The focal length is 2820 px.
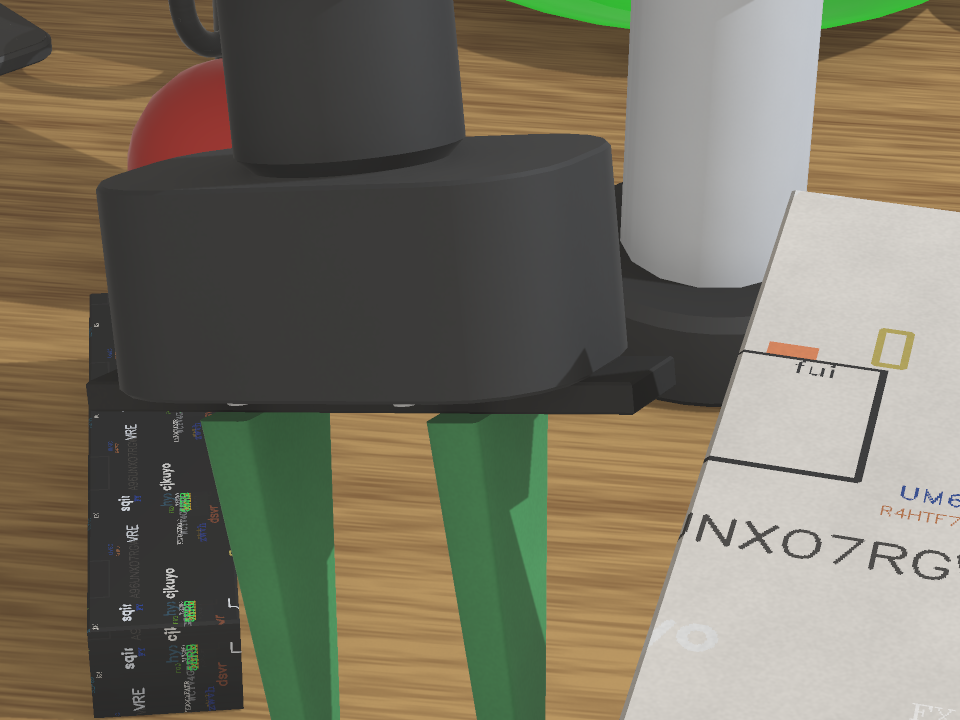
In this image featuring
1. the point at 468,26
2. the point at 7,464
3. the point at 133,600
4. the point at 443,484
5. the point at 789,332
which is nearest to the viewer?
the point at 789,332

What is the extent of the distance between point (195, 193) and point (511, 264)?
0.060 meters

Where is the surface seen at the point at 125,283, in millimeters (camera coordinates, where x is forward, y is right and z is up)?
(520, -65, 14)

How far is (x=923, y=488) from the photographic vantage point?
41.9 centimetres

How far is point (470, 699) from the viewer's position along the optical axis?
80.4 cm

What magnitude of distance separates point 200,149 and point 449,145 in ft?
1.432

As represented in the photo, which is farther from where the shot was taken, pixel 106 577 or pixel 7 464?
pixel 7 464

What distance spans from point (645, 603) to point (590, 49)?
1.185 ft

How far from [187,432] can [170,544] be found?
56 millimetres

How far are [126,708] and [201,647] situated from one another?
0.030 m

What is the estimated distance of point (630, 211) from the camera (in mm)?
932

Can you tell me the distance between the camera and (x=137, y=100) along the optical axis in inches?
43.38

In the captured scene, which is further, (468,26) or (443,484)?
(468,26)

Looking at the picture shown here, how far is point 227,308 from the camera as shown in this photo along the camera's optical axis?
510 millimetres

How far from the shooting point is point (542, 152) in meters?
0.514

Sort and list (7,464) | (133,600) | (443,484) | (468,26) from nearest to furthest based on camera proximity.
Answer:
(443,484) < (133,600) < (7,464) < (468,26)

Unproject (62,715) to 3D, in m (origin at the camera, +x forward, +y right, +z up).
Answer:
(0.796, -0.118, -0.100)

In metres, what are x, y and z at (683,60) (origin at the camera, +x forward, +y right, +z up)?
(0.883, 0.064, 0.094)

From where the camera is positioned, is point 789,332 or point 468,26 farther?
point 468,26

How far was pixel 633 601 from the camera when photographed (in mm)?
842

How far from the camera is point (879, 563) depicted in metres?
0.403

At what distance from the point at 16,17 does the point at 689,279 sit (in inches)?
13.98

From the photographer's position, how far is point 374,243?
495 mm
